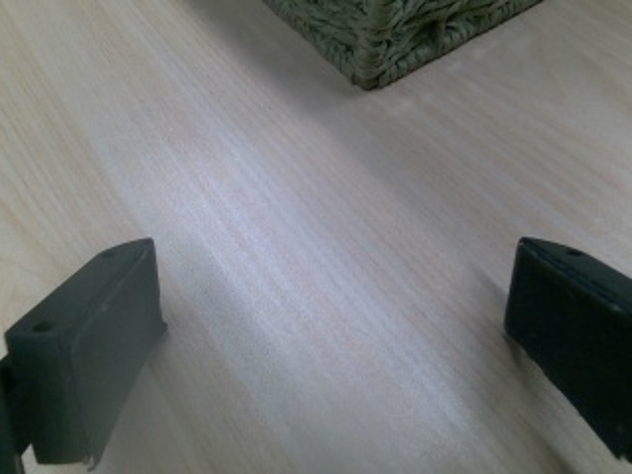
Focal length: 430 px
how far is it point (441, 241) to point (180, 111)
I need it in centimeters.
9.0 centimeters
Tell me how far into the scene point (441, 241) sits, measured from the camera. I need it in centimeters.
11.7 centimeters
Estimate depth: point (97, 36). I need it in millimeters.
153 millimeters
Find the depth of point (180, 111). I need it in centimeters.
13.6 centimeters
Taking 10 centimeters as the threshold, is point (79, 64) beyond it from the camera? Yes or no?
yes
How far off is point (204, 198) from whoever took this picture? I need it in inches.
4.7 inches
